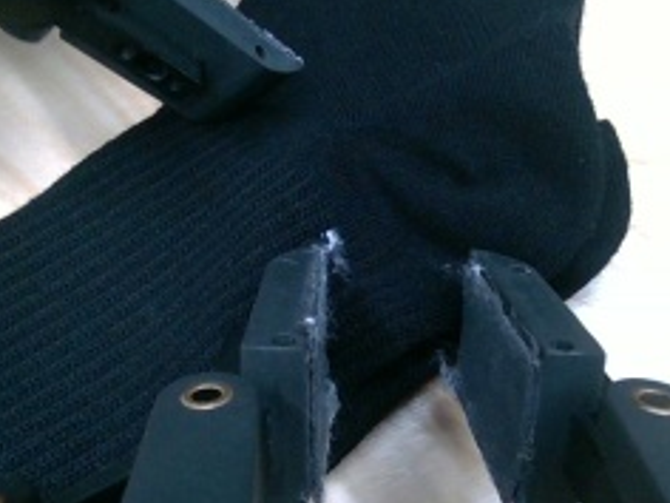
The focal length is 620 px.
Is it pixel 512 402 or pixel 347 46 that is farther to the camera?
pixel 347 46

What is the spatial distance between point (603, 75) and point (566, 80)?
0.095 feet

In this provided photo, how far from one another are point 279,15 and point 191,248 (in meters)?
0.072

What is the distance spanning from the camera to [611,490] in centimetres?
6.3

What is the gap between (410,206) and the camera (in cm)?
10.9

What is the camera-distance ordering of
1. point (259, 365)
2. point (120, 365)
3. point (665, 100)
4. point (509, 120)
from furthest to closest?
1. point (665, 100)
2. point (509, 120)
3. point (120, 365)
4. point (259, 365)

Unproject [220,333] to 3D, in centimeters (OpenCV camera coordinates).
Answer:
(-1.8, 1.3, 9.9)

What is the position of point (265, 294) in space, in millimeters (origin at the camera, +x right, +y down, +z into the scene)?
(-9, 6, 83)

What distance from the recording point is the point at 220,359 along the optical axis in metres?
0.098

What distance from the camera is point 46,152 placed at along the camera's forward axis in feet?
0.463

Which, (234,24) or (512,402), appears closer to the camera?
(512,402)

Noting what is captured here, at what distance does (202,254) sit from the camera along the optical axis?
0.347ft

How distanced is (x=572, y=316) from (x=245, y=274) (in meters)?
0.053

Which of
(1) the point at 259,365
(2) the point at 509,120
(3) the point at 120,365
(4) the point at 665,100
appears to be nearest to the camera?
(1) the point at 259,365

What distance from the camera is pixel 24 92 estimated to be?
0.494 ft

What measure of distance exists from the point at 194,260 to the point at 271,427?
0.138ft

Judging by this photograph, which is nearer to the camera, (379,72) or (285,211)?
(285,211)

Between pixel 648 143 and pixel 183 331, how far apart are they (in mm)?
106

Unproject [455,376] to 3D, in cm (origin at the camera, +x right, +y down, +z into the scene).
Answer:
(1.9, 1.9, 9.5)

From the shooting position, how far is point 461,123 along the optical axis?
0.120 meters

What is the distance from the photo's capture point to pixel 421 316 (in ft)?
0.319

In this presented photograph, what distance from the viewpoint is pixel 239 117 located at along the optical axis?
0.128 m
